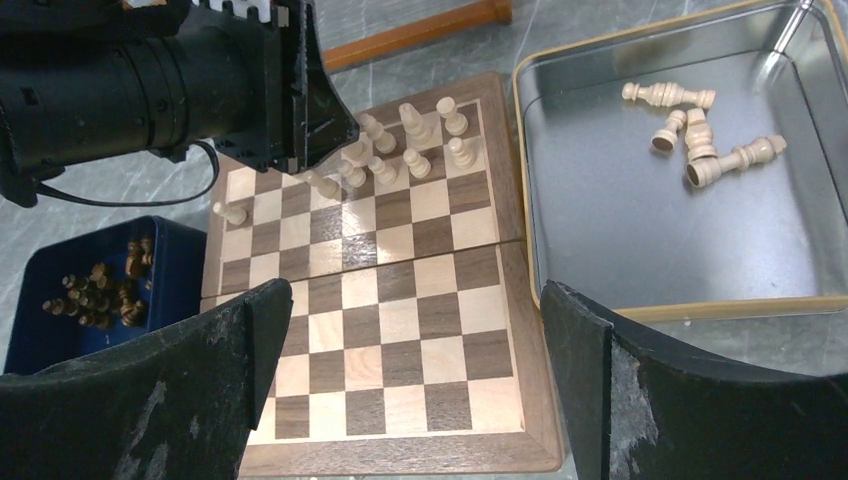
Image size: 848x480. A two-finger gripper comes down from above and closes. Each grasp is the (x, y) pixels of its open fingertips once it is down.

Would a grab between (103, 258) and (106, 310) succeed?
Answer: No

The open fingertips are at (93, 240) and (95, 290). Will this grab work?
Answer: No

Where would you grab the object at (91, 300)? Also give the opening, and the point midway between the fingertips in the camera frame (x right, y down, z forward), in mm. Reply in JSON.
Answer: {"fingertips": [[67, 322], [95, 276]], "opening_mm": 52, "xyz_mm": [-353, 62, 432]}

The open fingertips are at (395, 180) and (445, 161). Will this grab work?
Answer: Yes

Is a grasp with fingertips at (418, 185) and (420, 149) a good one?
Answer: Yes

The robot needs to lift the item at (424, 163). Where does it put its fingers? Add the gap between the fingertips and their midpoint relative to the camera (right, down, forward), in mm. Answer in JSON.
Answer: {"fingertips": [[397, 162], [443, 170]], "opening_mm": 41, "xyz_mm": [-9, -56, 337]}

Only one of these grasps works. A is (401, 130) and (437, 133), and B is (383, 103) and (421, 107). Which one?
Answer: A

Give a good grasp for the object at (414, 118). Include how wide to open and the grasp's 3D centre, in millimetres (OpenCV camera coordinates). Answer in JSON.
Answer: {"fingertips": [[397, 128], [442, 131]], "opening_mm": 40, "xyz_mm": [-10, -85, 343]}

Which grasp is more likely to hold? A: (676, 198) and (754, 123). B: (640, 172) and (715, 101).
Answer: A

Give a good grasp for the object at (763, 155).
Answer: [[641, 135], [783, 176]]

